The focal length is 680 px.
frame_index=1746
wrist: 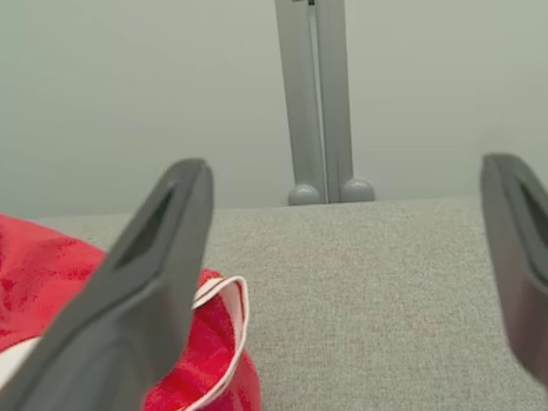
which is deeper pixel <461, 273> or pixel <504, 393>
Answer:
Pixel <461, 273>
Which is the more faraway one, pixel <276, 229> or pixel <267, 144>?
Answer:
Pixel <267, 144>
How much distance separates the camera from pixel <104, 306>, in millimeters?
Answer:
86 millimetres
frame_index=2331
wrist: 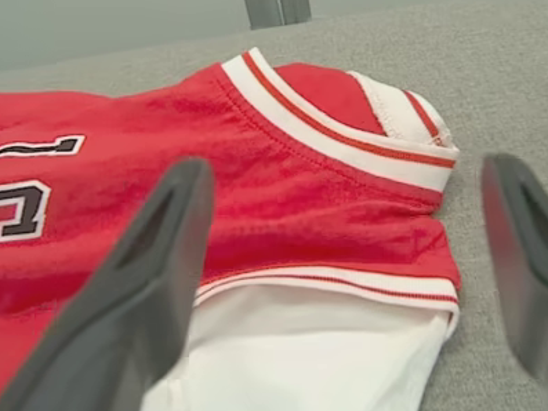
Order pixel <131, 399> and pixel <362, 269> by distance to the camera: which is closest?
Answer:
Pixel <131, 399>
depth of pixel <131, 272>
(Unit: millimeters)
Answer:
87 millimetres
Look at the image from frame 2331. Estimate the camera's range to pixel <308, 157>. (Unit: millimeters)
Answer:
263 millimetres
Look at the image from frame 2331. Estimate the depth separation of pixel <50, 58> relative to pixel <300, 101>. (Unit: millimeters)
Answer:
538 millimetres
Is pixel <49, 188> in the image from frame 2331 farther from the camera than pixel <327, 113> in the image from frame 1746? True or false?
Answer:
False
